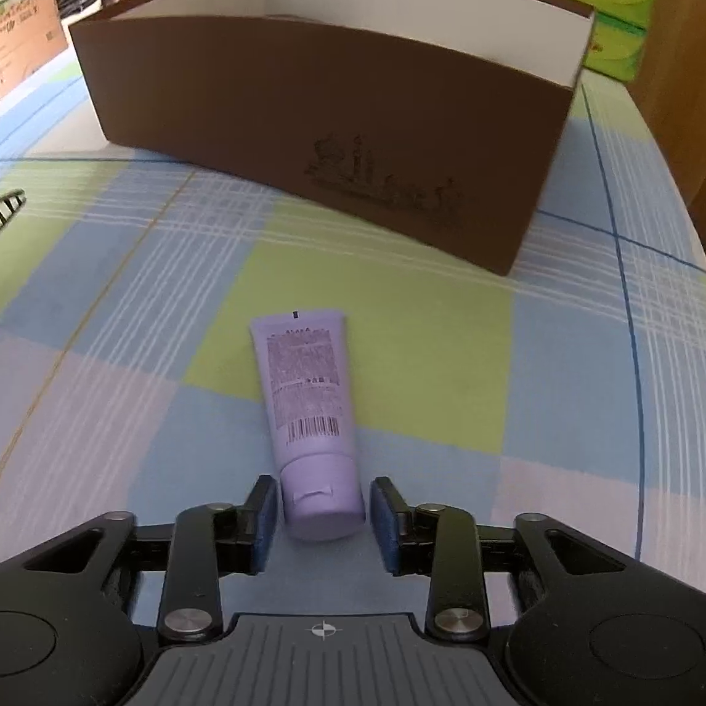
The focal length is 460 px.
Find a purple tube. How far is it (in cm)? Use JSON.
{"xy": [310, 401], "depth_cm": 15.3}
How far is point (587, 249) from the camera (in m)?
0.253
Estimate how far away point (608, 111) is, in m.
0.354
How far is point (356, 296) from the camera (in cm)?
23.8
